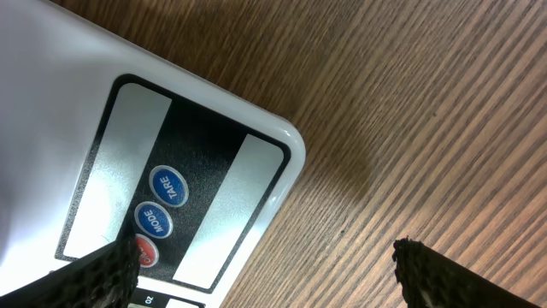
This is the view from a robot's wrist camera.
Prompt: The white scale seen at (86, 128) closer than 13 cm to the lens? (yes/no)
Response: Yes

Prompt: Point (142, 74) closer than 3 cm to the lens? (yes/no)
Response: No

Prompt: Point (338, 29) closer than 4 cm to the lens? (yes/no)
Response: No

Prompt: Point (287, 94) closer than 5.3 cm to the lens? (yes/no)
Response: No

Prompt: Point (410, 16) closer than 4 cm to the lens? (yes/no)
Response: No

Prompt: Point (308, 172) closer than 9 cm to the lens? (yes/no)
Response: No

